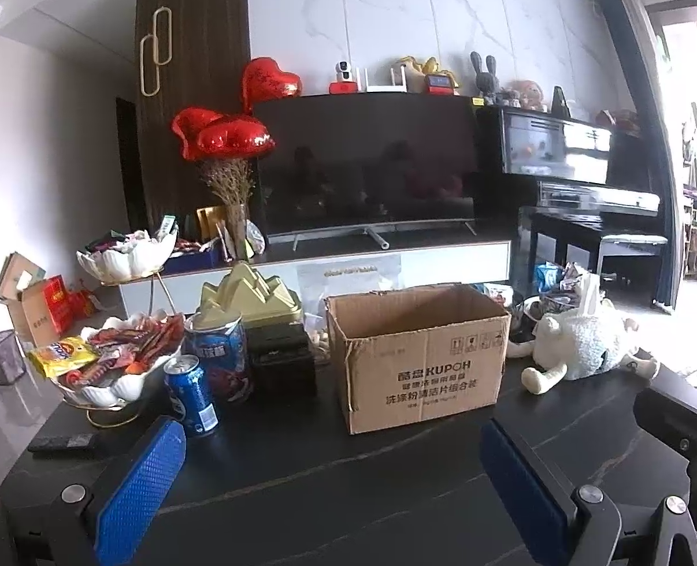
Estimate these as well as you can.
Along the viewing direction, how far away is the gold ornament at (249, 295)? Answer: about 630 mm
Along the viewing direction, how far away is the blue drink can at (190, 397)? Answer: about 435 mm
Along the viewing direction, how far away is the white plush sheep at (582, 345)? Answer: about 500 mm
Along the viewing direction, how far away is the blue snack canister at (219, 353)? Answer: about 503 mm
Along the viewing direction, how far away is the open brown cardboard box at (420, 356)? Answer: about 436 mm
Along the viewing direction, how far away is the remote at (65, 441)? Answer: about 401 mm
